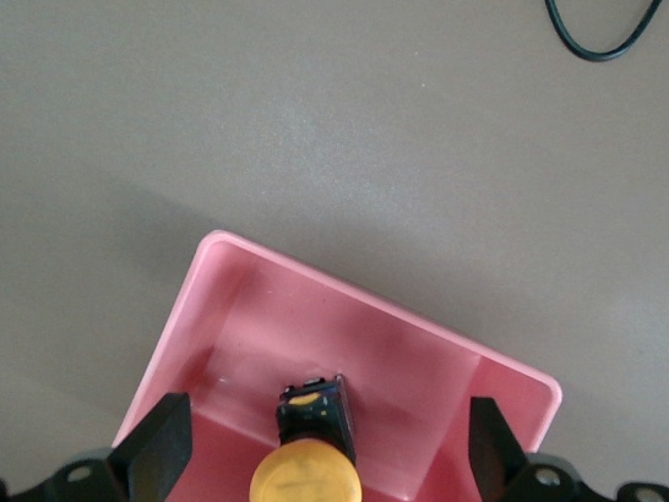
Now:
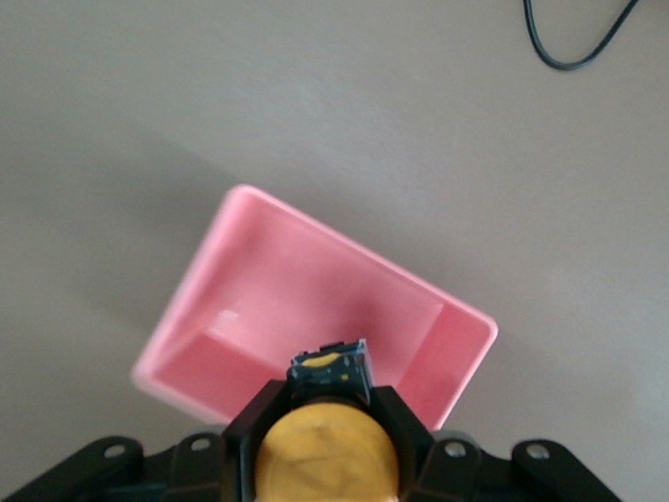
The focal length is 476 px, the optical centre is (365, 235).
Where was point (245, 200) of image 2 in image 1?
[221, 249]
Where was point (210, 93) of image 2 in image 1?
[181, 125]
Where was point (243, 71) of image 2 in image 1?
[218, 96]
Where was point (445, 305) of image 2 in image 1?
[483, 358]
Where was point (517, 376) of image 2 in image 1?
[581, 436]
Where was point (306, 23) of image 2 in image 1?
[288, 35]
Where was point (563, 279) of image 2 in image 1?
[624, 311]
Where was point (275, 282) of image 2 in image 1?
[274, 344]
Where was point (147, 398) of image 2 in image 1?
hidden
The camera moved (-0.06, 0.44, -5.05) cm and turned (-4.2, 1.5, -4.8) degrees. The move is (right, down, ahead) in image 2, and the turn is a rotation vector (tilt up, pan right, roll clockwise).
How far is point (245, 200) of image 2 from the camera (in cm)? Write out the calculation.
Same point in image 1: (221, 249)
Lens distortion: small
With the camera's turn undone = (221, 249) rotated by (4.2, -1.5, 4.8) degrees = (208, 201)
Shift in x = 208 − 245 = -37 px
Pixels from centre = 208 − 365 = -157 px
Depth = (focal length × move right − pixels from centre × move ahead) / shift = (476 × (-0.06) − (-157) × (-5.05)) / (-37) = (-28.56 − 792.85) / (-37) = -821.41 / (-37) = 22.2 cm
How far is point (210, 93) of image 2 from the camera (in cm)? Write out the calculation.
Same point in image 1: (181, 125)
Lens distortion: small
With the camera's turn undone = (181, 125) rotated by (4.2, -1.5, 4.8) degrees = (174, 70)
Shift in x = 174 − 210 = -36 px
Pixels from centre = 174 − 365 = -191 px
Depth = (focal length × move right − pixels from centre × move ahead) / shift = (476 × (-0.06) − (-191) × (-5.05)) / (-36) = (-28.56 − 964.55) / (-36) = -993.11 / (-36) = 27.6 cm
